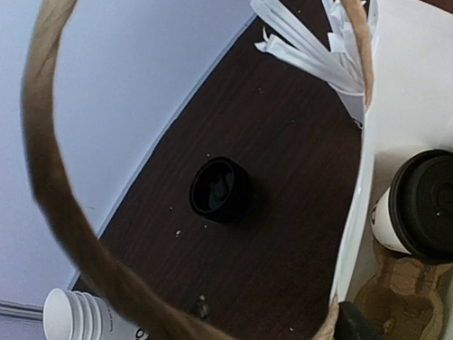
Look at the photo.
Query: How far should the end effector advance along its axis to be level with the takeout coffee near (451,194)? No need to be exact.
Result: 10 cm from the fingertips.
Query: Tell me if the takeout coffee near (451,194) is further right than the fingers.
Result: yes
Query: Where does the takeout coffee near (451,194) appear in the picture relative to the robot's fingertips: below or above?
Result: The takeout coffee near (451,194) appears above the robot's fingertips in the picture.
